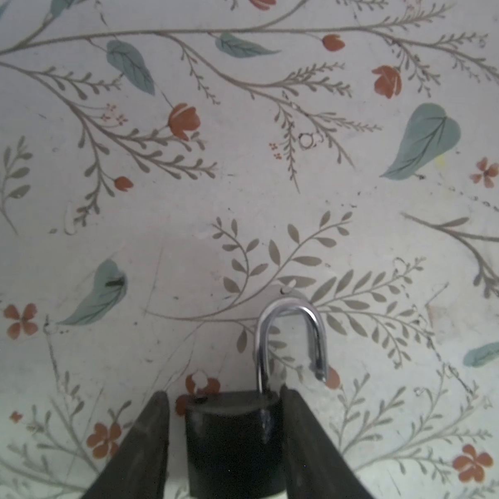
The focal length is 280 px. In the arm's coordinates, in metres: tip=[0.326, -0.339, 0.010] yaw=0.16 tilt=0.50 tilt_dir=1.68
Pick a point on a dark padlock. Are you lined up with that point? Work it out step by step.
Dark padlock: at (233, 421)
Spot straight below the gripper: (226, 407)
Offset right in the image ≈ 0.002 m
Offset up in the image ≈ 0.002 m
Image right, in the arm's axes = (cos(yaw), sin(yaw)) = (cos(0.16), sin(0.16)) = (0.987, 0.159)
Image up, in the arm's axes = (-sin(yaw), cos(yaw)) = (-0.159, 0.987)
Move = offset right * image right + offset up * image up = 0.002 * (0.987, 0.159) + 0.002 * (-0.159, 0.987) = (0.002, 0.002) m
New position = tip + move = (0.326, -0.339) + (0.002, 0.002) = (0.328, -0.337) m
Length of the move = sqrt(0.002^2 + 0.002^2) = 0.003 m
Lined up (within 0.02 m)? 0.003 < 0.02, so yes
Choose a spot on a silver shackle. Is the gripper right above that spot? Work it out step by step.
Silver shackle: at (289, 304)
Spot straight below the gripper: (226, 407)
Offset right in the image ≈ 0.023 m
Offset up in the image ≈ 0.031 m
Image right, in the arm's axes = (cos(yaw), sin(yaw)) = (cos(0.16), sin(0.16)) = (0.987, 0.159)
Image up, in the arm's axes = (-sin(yaw), cos(yaw)) = (-0.159, 0.987)
Move = offset right * image right + offset up * image up = 0.023 * (0.987, 0.159) + 0.031 * (-0.159, 0.987) = (0.018, 0.034) m
New position = tip + move = (0.326, -0.339) + (0.018, 0.034) = (0.344, -0.305) m
Length of the move = sqrt(0.018^2 + 0.034^2) = 0.038 m
Lined up (within 0.02 m)? 0.038 >= 0.02, so no
